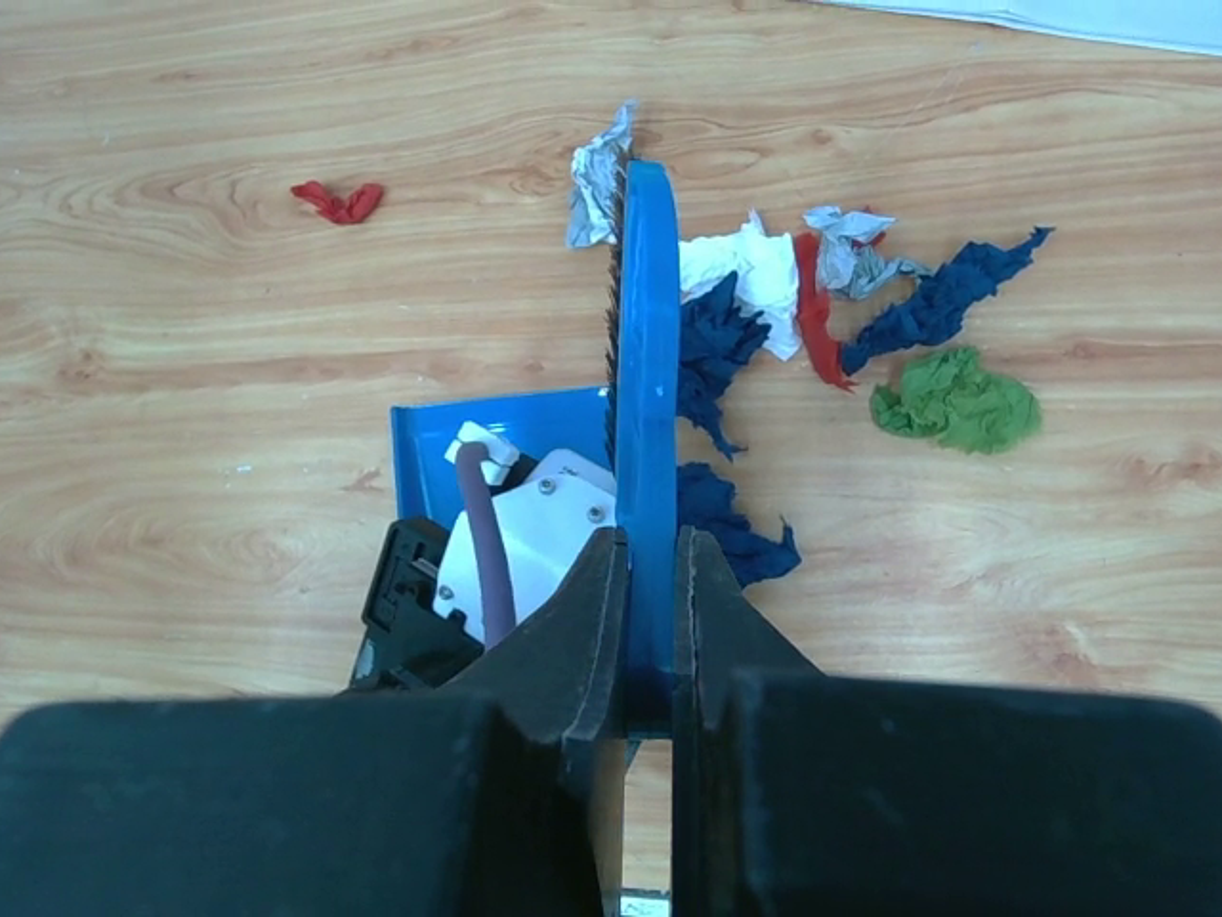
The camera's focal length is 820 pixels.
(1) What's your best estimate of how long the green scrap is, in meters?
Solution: about 0.072 meters
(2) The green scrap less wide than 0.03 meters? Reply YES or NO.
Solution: NO
